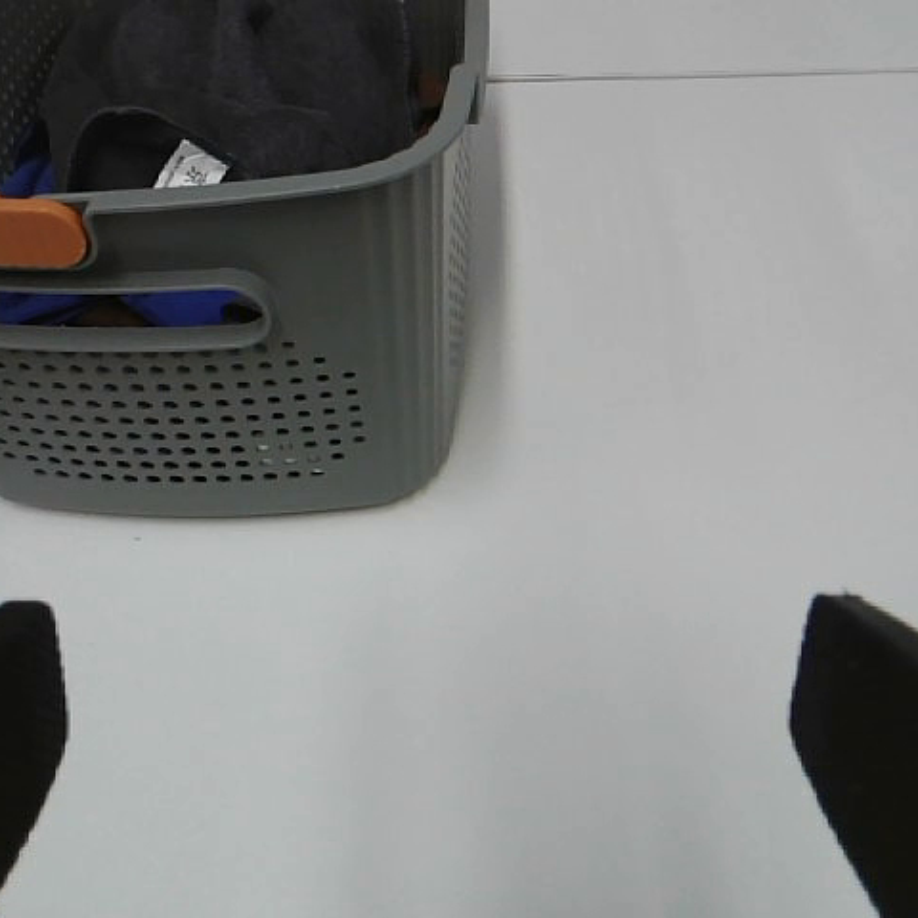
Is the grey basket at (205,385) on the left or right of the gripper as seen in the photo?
left
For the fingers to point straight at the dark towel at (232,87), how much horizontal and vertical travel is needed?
left 9.9 cm and up 5.8 cm
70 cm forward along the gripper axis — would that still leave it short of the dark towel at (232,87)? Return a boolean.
false
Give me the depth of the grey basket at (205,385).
approximately 36.5 cm
